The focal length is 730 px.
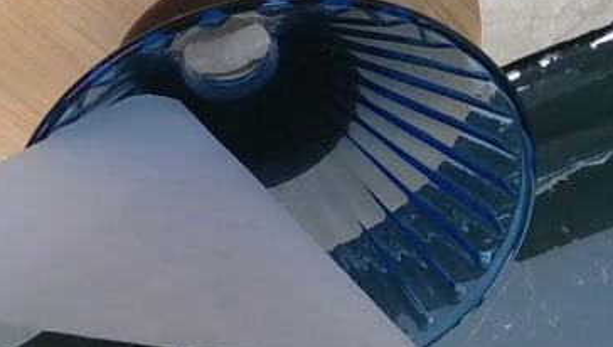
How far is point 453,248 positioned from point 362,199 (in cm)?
2.8

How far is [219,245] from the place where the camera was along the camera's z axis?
103 mm

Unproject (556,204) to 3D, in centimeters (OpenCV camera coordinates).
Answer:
(11.9, 1.4, 36.3)

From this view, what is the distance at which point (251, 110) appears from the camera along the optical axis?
190 mm

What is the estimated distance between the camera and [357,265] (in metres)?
0.170

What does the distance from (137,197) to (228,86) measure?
8.3 centimetres

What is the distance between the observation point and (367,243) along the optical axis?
17.1 cm

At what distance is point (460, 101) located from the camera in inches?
5.43

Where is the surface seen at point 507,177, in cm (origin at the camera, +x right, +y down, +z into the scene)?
(3.7, 0.0, 13.9)

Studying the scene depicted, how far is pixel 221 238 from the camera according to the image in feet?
0.343

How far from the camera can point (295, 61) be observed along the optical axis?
186mm

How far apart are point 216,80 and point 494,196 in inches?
3.13

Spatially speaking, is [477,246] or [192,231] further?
[477,246]

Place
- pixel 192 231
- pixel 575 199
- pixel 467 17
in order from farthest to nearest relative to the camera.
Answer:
pixel 575 199 → pixel 467 17 → pixel 192 231

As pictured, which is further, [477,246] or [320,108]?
[320,108]

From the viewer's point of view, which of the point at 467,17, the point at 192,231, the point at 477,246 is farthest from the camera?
the point at 467,17

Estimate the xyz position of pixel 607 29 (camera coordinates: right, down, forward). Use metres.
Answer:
(0.127, -0.062, 0.317)

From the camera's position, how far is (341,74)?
0.582 feet

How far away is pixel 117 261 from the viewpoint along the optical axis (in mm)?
97

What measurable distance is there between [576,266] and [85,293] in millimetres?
351

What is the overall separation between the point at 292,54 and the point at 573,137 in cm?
20.1

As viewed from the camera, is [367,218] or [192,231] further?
[367,218]

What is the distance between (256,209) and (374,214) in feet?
0.207
